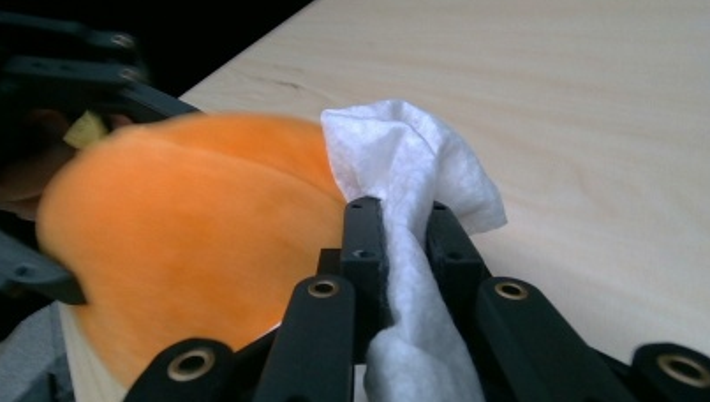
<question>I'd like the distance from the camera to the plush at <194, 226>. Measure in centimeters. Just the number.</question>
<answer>11.7</answer>
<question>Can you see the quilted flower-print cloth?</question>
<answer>No.</answer>
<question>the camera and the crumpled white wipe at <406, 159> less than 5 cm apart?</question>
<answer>No.</answer>
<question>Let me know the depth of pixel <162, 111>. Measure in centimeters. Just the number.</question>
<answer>14.6</answer>
